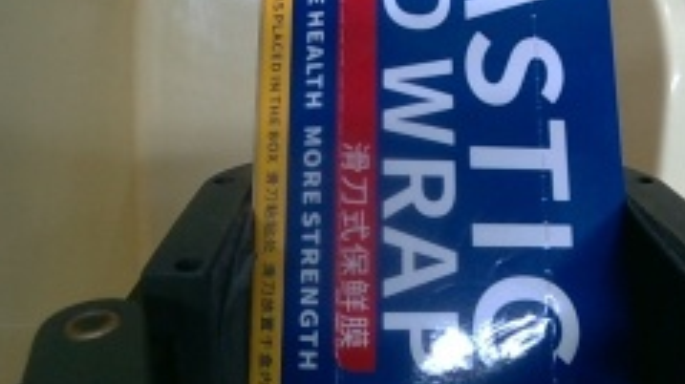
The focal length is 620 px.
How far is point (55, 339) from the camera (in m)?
0.07
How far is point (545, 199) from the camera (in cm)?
9.0
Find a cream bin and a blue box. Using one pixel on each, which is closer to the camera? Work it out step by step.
Cream bin: at (44, 113), depth ≈ 15.8 cm
Blue box: at (460, 181), depth ≈ 9.0 cm
Compare the depths: 9.0 < 15.8
Answer: blue box
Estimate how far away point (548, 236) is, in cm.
8.9
